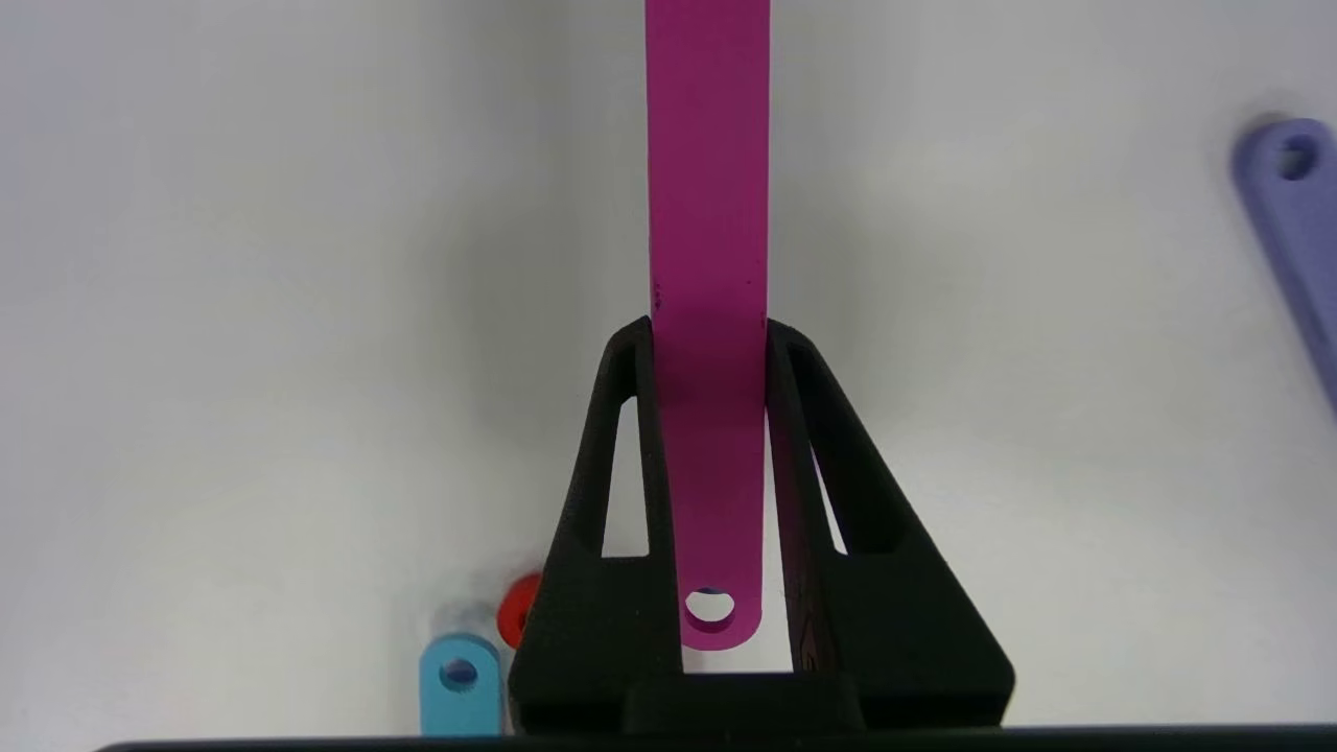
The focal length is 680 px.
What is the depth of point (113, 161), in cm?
16.0
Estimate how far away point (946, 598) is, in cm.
7.4
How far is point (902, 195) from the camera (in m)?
0.161
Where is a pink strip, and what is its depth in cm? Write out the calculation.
Position in the image: (709, 210)
Opposite edges: (652, 325), (767, 325)
Size in pixels = 767 - 652 = 115 px
Actual size: about 2.0 cm
Distance = focal length * actual size / size in pixels = 680 * 2.0 / 115 = 11.8 cm
